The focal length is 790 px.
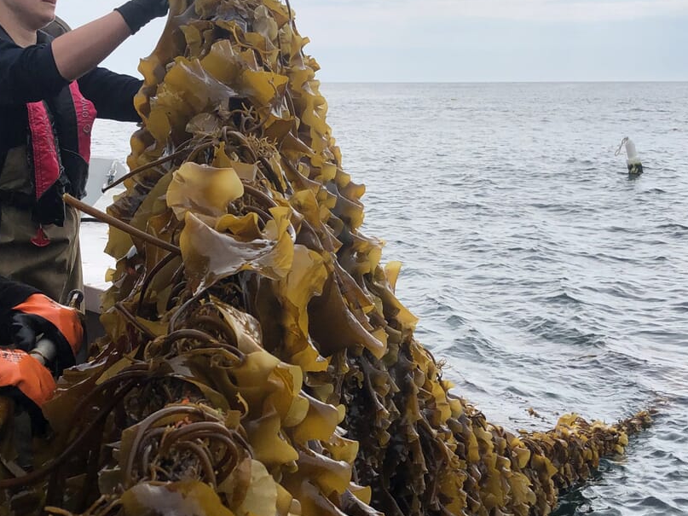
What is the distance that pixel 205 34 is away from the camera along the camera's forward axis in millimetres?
2158

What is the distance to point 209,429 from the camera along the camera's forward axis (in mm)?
904

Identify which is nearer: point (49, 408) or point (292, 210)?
point (49, 408)

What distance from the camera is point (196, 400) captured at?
3.37 ft

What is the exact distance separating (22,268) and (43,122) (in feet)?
1.63

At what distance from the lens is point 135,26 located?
259 centimetres

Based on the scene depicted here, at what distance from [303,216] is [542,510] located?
332 centimetres

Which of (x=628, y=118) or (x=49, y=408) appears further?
(x=628, y=118)

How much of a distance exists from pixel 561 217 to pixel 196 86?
1927 centimetres

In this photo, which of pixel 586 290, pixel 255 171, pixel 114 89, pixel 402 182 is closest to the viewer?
pixel 255 171

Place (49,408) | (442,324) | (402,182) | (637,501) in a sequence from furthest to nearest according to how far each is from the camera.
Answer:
(402,182) → (442,324) → (637,501) → (49,408)

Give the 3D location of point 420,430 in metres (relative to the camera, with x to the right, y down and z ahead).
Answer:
(0.25, 0.56, 2.59)

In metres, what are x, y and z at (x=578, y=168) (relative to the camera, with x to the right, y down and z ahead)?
(9.86, -3.78, 32.94)

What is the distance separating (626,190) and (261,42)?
25181 mm

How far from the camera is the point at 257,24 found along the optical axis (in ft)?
7.30

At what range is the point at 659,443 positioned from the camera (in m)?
6.43

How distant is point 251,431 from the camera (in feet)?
3.41

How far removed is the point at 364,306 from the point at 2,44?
142 cm

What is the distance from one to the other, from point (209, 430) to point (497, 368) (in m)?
7.69

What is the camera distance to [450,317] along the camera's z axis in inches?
411

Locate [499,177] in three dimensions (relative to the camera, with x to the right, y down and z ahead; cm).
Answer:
(588, -305, 2973)

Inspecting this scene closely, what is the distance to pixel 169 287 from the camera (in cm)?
132

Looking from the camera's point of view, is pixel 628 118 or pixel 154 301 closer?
pixel 154 301
